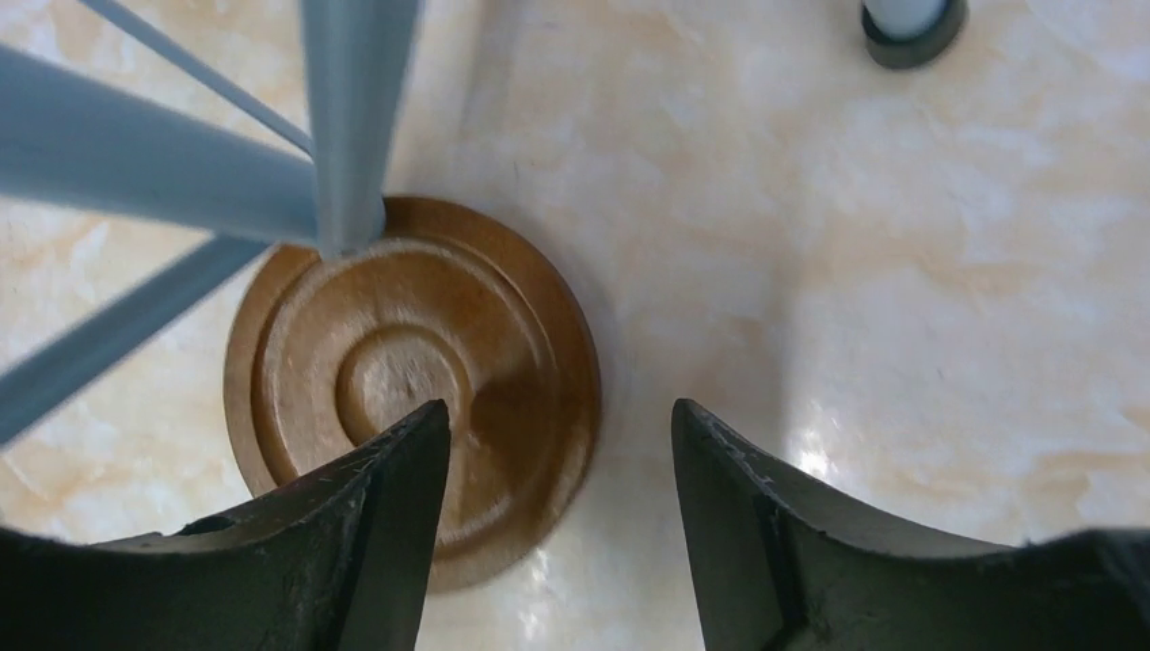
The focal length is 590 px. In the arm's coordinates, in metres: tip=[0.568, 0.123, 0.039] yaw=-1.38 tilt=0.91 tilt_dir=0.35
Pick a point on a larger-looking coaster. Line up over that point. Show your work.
Larger-looking coaster: at (441, 318)
Where the gripper would land: (564, 408)
Error right in the picture ≈ -0.033 m
Error up in the picture ≈ 0.024 m
Picture right, in the arm's axes = (cos(yaw), sin(yaw)) = (cos(-1.38), sin(-1.38)) = (0.190, -0.982)
Picture up, in the arm's axes = (-sin(yaw), cos(yaw)) = (0.982, 0.190)
Move = error right × picture right + error up × picture up = -0.033 × (0.190, -0.982) + 0.024 × (0.982, 0.190) = (0.017, 0.037) m
Goal = tip + move = (0.568, 0.123) + (0.017, 0.037) = (0.585, 0.160) m
Distance to move = √(0.017² + 0.037²) = 0.041 m
Already lined up (within 0.02 m)? 0.041 ≥ 0.02, so no
